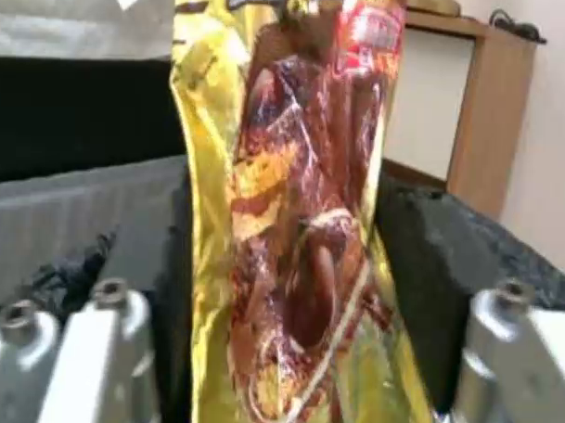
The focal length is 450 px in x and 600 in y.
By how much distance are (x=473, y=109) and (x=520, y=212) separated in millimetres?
347

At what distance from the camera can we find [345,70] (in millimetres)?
119

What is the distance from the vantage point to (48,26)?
570mm

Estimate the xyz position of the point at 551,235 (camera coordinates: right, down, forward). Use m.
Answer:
(0.506, 0.033, 0.882)

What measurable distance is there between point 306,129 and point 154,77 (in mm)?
668

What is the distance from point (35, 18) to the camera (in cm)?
55.5

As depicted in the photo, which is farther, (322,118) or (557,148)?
(557,148)

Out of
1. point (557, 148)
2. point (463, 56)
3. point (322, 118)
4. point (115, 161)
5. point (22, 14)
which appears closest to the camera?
point (322, 118)

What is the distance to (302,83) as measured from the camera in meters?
0.12

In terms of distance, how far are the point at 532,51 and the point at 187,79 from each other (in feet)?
2.80

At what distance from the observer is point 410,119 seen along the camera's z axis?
67.5 cm

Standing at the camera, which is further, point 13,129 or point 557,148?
point 557,148

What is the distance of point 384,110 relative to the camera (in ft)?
0.40

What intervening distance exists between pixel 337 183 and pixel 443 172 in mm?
582

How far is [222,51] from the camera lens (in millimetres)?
120

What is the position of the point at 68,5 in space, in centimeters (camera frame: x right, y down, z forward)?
(-28.4, -20.6, 57.7)

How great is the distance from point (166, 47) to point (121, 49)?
0.07 meters

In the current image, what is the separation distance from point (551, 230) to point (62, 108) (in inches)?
34.40

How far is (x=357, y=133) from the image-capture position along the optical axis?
119 mm

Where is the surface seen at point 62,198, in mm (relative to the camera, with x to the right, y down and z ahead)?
(-327, -15, 649)

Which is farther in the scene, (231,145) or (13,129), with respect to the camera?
(13,129)

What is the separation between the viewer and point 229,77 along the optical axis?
120 mm

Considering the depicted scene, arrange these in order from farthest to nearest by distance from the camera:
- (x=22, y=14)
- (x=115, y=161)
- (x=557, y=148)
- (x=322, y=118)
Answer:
(x=557, y=148) > (x=115, y=161) > (x=22, y=14) > (x=322, y=118)
